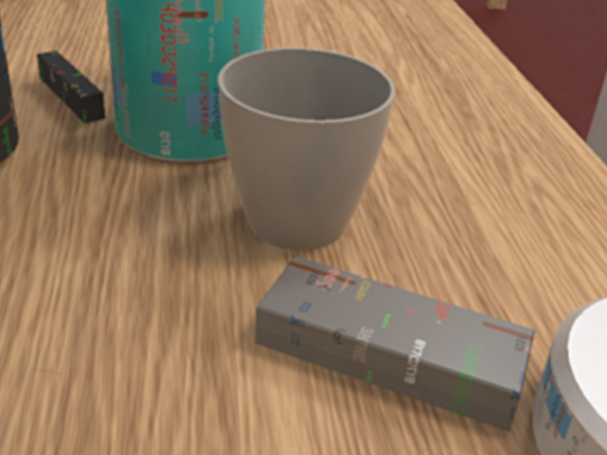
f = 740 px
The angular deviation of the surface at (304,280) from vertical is 90°.
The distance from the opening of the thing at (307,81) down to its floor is 2.5in.
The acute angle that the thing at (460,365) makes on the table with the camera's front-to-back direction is 70°.
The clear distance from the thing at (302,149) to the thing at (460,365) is 0.8in.
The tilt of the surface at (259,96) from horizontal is 82°.
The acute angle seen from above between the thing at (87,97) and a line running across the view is 54°.
